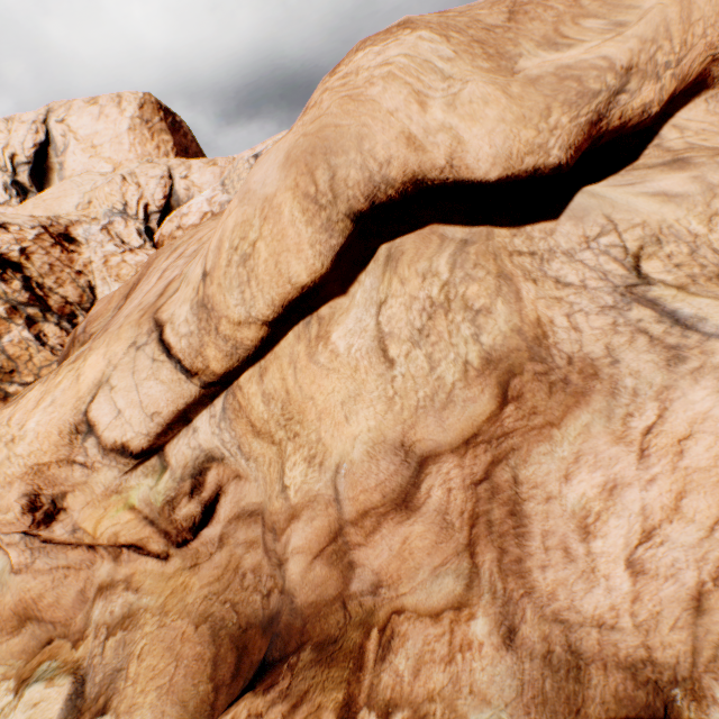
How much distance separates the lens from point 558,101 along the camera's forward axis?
17.7ft

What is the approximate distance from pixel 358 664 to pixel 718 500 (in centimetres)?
558

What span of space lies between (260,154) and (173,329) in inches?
1457

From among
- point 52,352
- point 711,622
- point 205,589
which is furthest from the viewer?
point 52,352

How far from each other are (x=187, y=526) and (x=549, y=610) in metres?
6.75

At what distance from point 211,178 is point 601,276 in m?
43.8

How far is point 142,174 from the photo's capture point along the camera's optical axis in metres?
37.4

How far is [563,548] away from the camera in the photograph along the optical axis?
514cm

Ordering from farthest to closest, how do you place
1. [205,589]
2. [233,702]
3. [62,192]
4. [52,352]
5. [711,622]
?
1. [62,192]
2. [52,352]
3. [205,589]
4. [233,702]
5. [711,622]

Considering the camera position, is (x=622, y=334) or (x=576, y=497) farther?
(x=622, y=334)

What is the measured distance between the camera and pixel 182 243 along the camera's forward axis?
9586 millimetres

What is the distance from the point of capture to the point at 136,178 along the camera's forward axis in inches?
1467

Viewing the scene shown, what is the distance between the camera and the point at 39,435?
7039 millimetres

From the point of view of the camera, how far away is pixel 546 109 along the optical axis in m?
5.40

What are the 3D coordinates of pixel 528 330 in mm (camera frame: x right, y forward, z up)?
(2778, 5906, 471)

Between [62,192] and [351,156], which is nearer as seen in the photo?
[351,156]

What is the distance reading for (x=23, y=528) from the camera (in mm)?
7645

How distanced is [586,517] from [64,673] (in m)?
11.2

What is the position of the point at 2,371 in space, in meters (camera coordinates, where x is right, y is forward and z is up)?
(-27.04, 27.25, -0.89)

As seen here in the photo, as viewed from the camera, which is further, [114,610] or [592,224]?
[114,610]

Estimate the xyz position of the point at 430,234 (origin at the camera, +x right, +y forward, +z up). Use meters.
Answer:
(1.32, 6.65, 2.32)

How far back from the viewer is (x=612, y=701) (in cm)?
477

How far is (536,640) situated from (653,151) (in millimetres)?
8511
